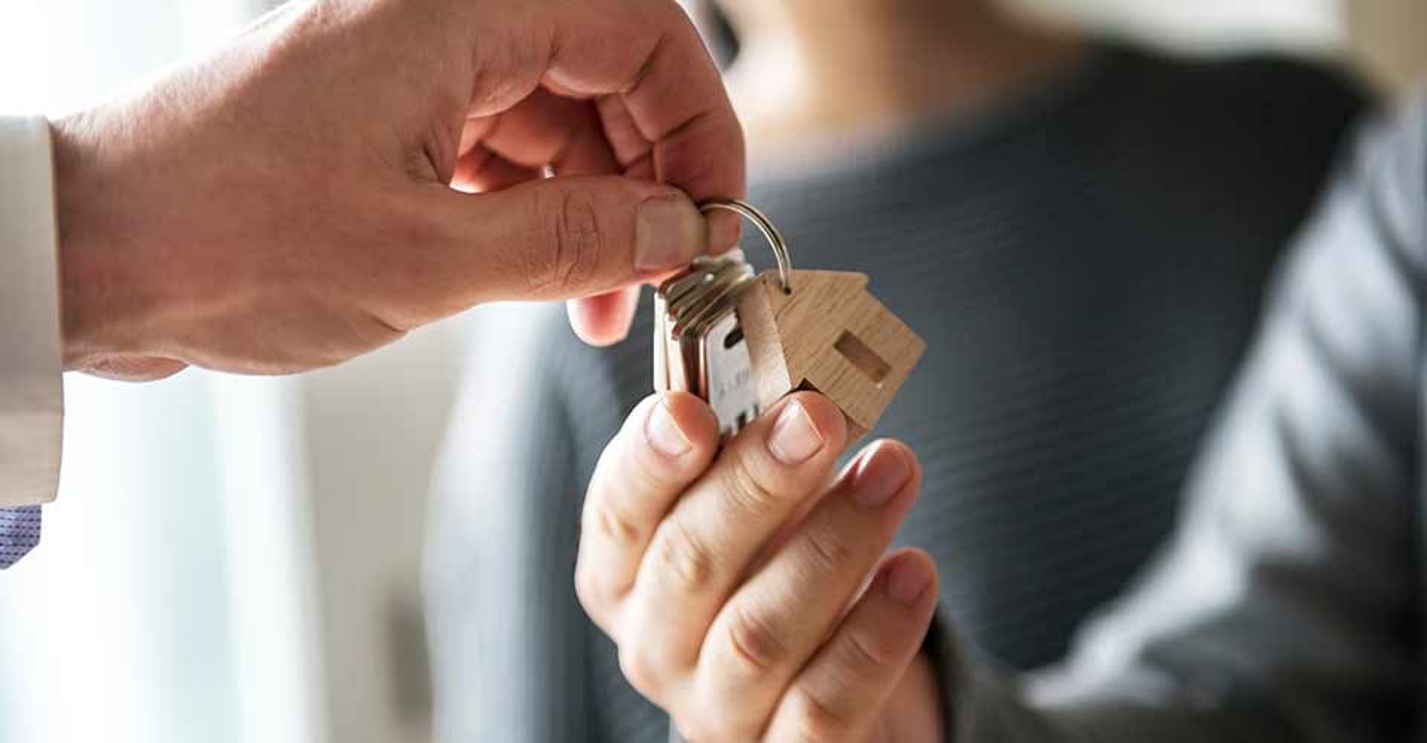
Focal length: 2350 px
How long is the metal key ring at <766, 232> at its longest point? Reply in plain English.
I'd put the metal key ring at <766, 232> at 27 millimeters.
